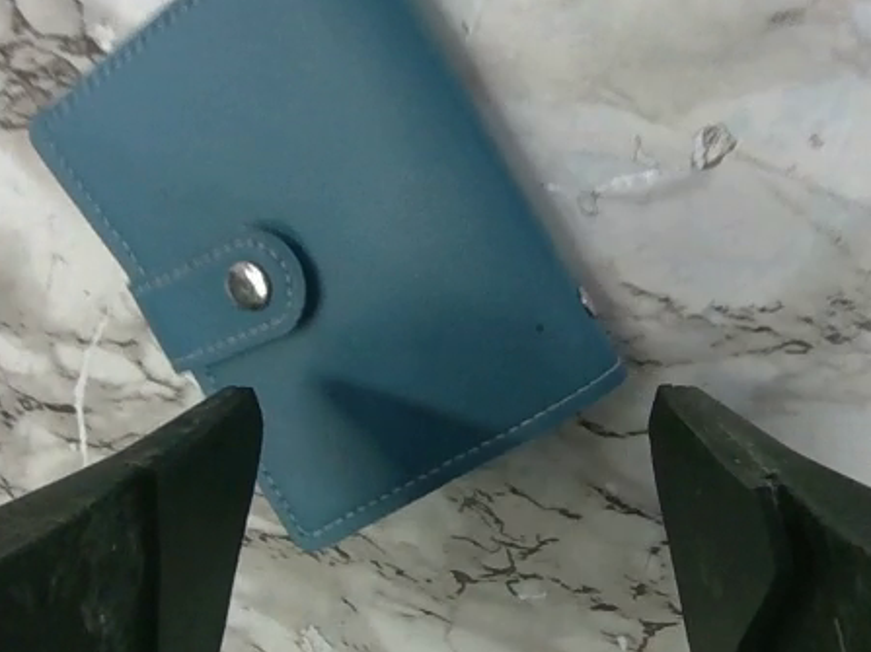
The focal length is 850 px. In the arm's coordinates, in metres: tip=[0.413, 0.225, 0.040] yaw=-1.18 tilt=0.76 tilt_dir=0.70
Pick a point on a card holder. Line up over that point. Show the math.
Card holder: pixel (316, 215)
Where the gripper would land: (471, 388)
Gap right in the image ≈ -0.028 m
Gap up in the image ≈ 0.032 m
Image right, in the arm's axes = (cos(yaw), sin(yaw)) = (cos(-1.18), sin(-1.18)) = (0.381, -0.925)
Image up, in the arm's axes = (-sin(yaw), cos(yaw)) = (0.925, 0.381)
Move = gap right * image right + gap up * image up = -0.028 * (0.381, -0.925) + 0.032 * (0.925, 0.381) = (0.019, 0.038) m
New position = tip + move = (0.413, 0.225) + (0.019, 0.038) = (0.432, 0.263) m
Distance to move = sqrt(0.019^2 + 0.038^2) = 0.042 m
Lined up before the move (within 0.02 m)? 0.042 >= 0.02, so no
